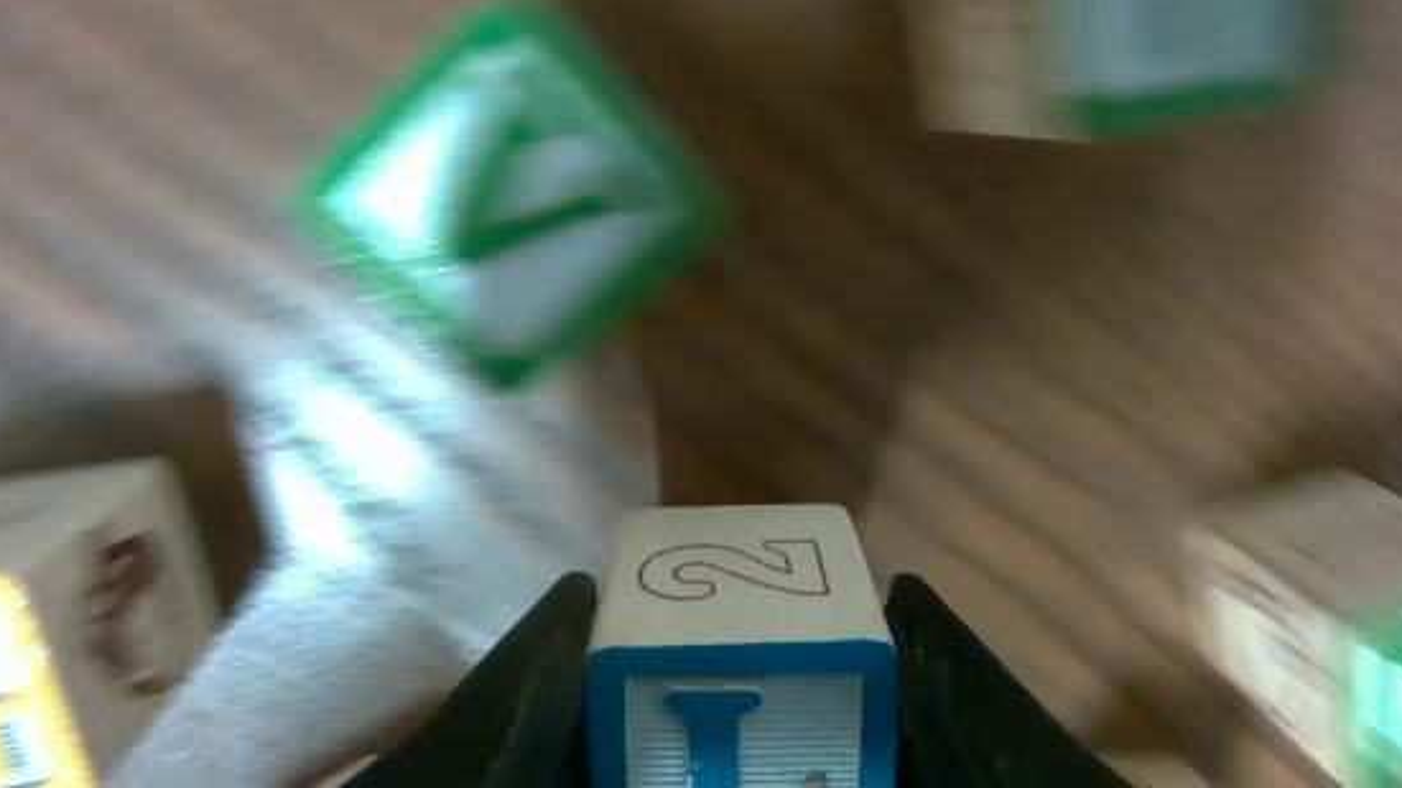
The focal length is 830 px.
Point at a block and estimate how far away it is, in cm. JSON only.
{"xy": [743, 664], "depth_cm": 7.4}
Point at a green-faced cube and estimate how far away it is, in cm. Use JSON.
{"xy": [511, 205], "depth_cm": 8.2}
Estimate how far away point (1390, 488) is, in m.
0.140
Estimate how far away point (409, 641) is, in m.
0.126
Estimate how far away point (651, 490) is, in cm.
12.4
